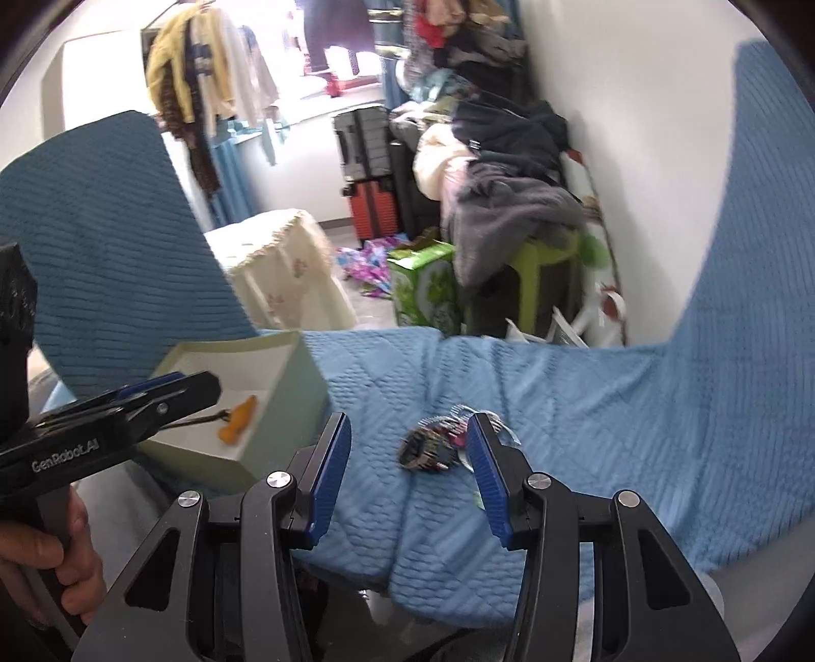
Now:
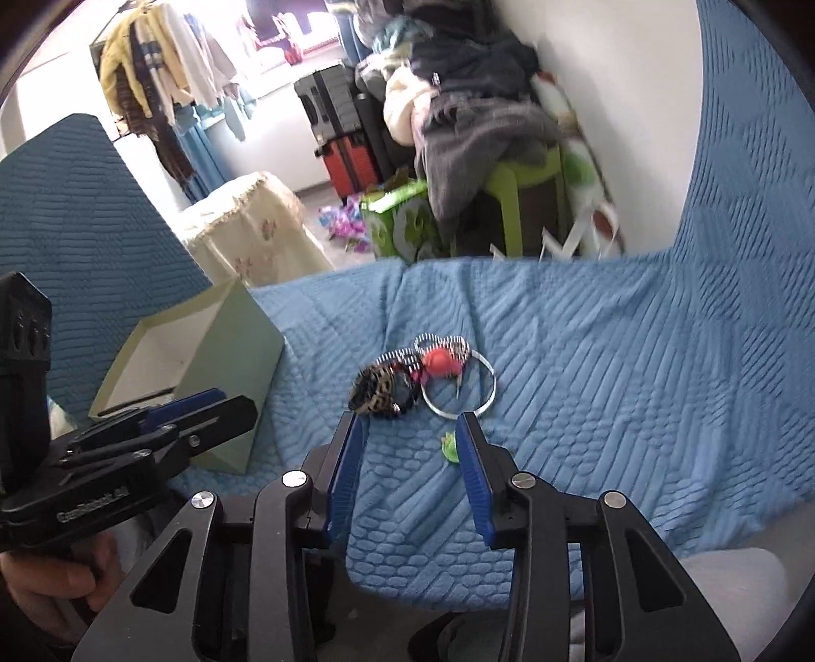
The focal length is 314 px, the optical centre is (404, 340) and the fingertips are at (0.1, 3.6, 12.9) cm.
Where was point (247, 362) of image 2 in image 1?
[301, 410]
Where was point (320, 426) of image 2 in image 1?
[369, 474]
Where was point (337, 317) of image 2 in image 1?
[381, 377]
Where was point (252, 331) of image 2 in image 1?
[307, 382]
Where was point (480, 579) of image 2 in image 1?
[500, 599]
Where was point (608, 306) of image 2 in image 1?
[610, 392]
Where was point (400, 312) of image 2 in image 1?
[439, 382]
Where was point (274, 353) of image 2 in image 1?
[320, 401]
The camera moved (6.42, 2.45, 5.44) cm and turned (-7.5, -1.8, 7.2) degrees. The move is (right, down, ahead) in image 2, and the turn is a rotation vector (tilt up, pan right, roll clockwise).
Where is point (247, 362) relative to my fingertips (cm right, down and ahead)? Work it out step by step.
In image 1: (301, 410)
Lens distortion: too large to triangulate
Depth ≈ 29.1 cm
Right of the camera ≈ -16.1 cm
Down from the camera ≈ 2.3 cm
Offset = (right, down, depth) - fingertips = (-16.1, 2.3, 29.1) - (0.1, 3.6, 12.9) = (-16.2, -1.3, 16.2) cm
If I closed now, would that point be between the fingertips? no
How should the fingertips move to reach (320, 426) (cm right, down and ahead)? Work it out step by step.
In image 1: (369, 474)
Lens distortion: small
Without the rotation = (369, 474) rotated by (7.5, 1.8, -7.2) degrees = (394, 430)
Shift in x = 394 - 320 = 74 px
Pixels from centre = 394 - 404 = -10 px
Depth = (focal length · move right - pixels from centre · move ahead) / shift = (314 · 6.42 - (-10) · 5.44) / 74 = (2015.88 - (-54.4)) / 74 = 2070.28 / 74 = 28.0 cm
Right of the camera ≈ -7.9 cm
Down from the camera ≈ 8.1 cm
Offset = (right, down, depth) - fingertips = (-7.9, 8.1, 28.0) - (0.1, 3.6, 12.9) = (-8.0, 4.5, 15.1) cm
If I closed now, would that point be between the fingertips? no
